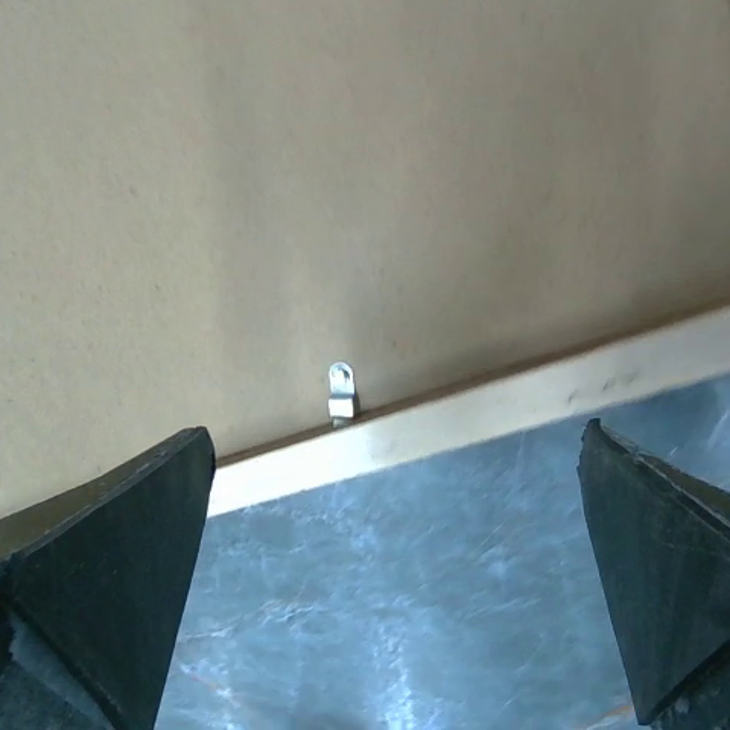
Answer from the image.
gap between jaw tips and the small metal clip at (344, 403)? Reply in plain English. The gap between the jaw tips and the small metal clip at (344, 403) is about 0.049 metres.
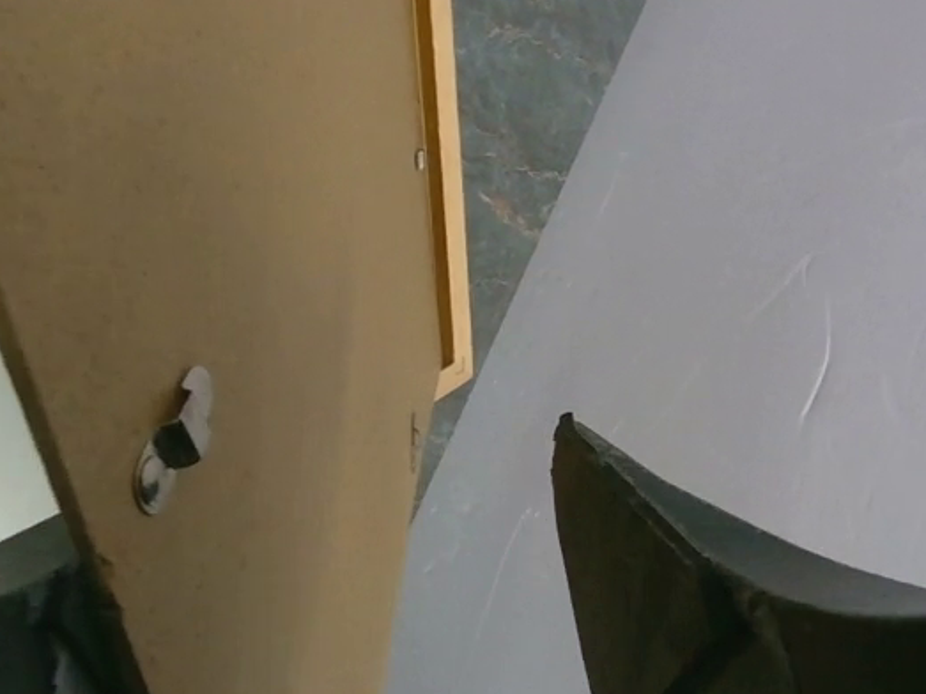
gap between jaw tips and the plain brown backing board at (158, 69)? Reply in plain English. The gap between the jaw tips and the plain brown backing board at (158, 69) is about 0.084 metres.
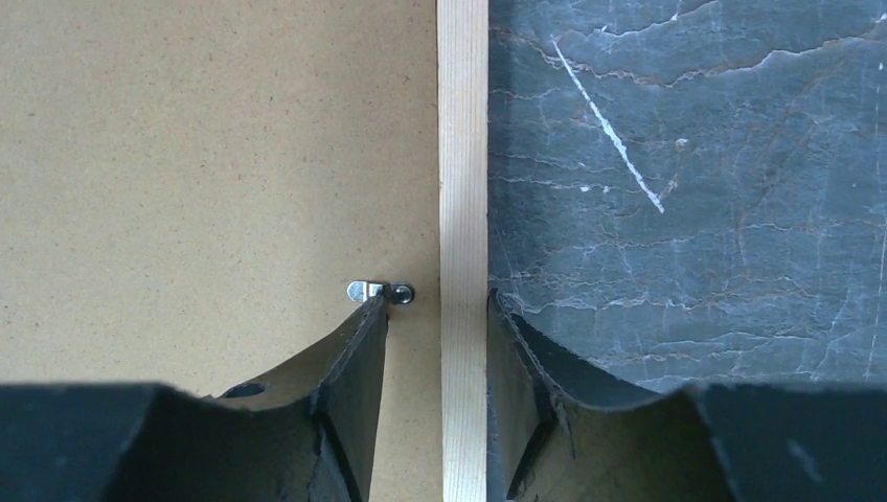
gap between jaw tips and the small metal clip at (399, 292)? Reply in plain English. The gap between the jaw tips and the small metal clip at (399, 292) is about 0.018 metres.
